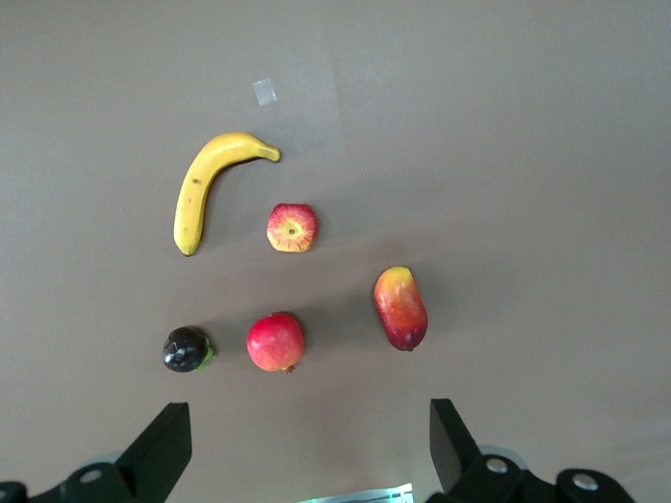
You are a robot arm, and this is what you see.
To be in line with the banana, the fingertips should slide 132 millimeters left.
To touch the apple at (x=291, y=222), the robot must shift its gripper 49 millimeters left, 73 millimeters up and 353 millimeters forward.
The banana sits 513 millimeters from the camera.
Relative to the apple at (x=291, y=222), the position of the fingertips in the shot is lower.
